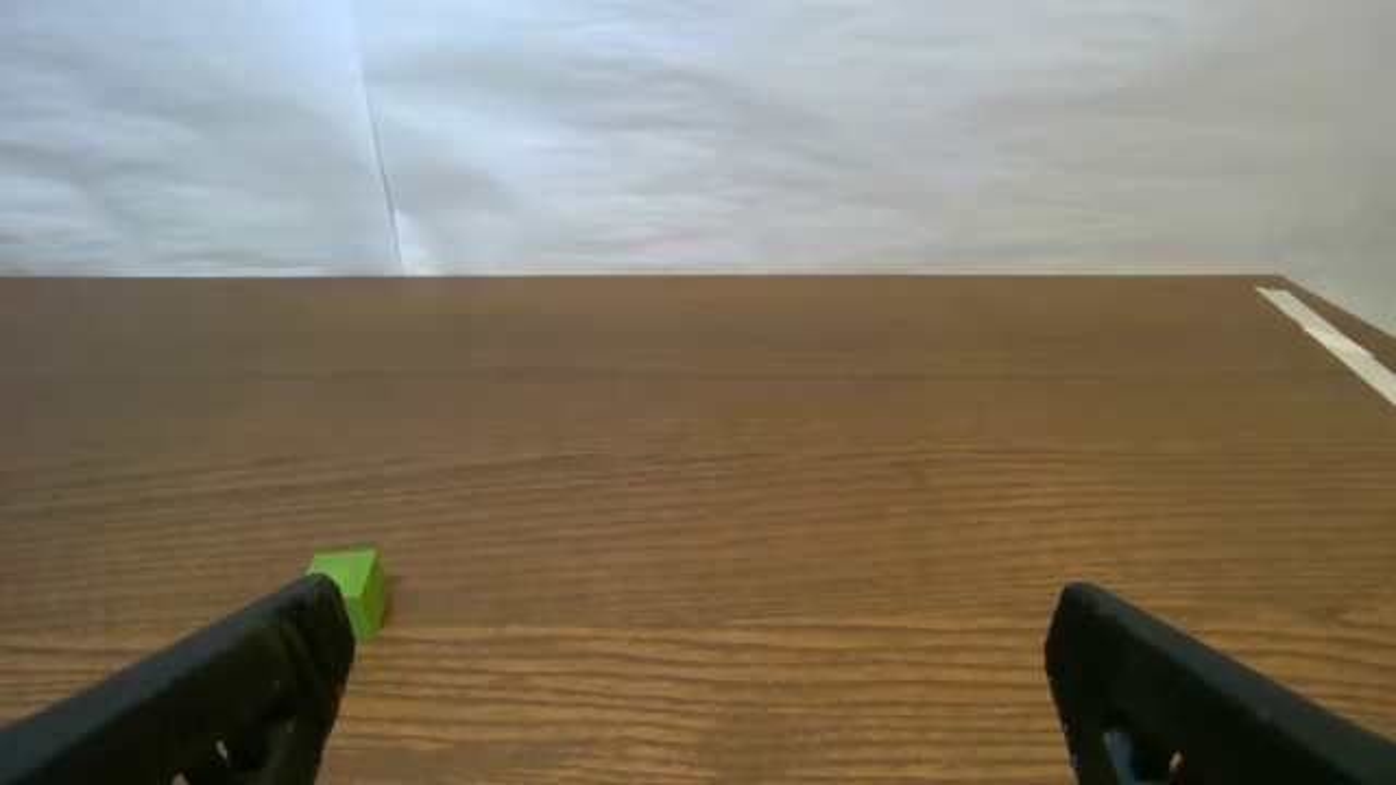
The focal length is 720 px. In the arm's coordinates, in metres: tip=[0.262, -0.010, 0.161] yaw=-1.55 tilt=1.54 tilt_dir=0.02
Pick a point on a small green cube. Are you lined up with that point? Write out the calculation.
Small green cube: pixel (356, 568)
Where the gripper would land if lowered vertically: below the picture
Gap right in the picture ≈ -0.146 m
Gap up in the picture ≈ 0.151 m
Picture right, in the arm's axes = (cos(yaw), sin(yaw)) = (cos(-1.55), sin(-1.55)) = (0.021, -1.000)
Picture up, in the arm's axes = (-sin(yaw), cos(yaw)) = (1.000, 0.021)
Move = gap right × picture right + gap up × picture up = -0.146 × (0.021, -1.000) + 0.151 × (1.000, 0.021) = (0.148, 0.149) m
New position = tip + move = (0.262, -0.010) + (0.148, 0.149) = (0.410, 0.139) m
Length of the move = √(0.148² + 0.149²) = 0.210 m
Lined up (within 0.02 m)? 0.210 ≥ 0.02, so no
